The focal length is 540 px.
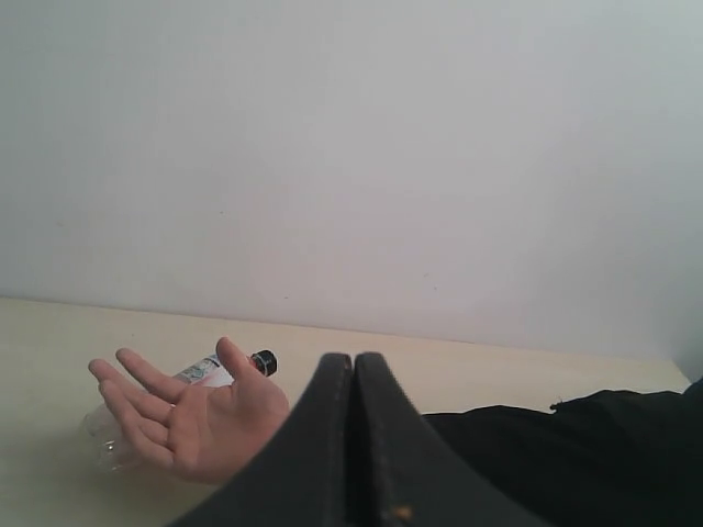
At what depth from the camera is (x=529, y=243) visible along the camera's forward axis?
718 mm

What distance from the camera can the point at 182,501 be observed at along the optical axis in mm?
492

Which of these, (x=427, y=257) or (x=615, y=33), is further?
(x=427, y=257)

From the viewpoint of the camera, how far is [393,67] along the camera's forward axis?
64.4cm

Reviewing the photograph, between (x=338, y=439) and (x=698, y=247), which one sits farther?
(x=698, y=247)

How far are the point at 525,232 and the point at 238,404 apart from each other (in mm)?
461

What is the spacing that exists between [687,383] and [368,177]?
0.506m

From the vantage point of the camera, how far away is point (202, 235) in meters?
0.763

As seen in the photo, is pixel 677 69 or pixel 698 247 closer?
pixel 677 69

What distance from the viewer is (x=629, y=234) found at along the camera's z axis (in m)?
0.700

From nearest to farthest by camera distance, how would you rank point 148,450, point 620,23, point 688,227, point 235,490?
point 235,490 → point 148,450 → point 620,23 → point 688,227

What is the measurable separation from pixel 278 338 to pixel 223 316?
103mm

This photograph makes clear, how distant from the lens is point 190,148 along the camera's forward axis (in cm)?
71.2

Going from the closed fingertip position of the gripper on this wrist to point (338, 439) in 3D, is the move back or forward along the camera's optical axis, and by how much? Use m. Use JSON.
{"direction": "back", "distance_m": 0.038}

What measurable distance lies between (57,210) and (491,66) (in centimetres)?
61.3

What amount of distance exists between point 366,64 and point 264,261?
305mm

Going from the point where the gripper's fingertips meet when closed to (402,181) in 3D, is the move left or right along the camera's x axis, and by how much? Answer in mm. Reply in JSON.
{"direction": "right", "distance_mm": 69}

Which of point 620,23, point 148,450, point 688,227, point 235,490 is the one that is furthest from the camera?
point 688,227

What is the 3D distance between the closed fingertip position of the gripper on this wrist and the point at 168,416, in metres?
0.336

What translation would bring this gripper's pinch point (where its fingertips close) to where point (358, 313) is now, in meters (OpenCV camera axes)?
(0.014, 0.071, 0.668)

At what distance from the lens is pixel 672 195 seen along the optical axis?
2.211ft

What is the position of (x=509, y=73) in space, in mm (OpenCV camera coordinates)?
(186, -198, 635)

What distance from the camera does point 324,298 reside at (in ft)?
2.572

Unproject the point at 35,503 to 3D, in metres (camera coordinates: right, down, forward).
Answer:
(-0.275, 0.229, 0.478)

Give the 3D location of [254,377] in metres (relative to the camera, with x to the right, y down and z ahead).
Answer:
(-0.072, 0.101, 0.410)

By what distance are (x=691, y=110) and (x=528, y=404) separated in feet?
1.288

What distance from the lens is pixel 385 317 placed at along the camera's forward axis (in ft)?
2.583
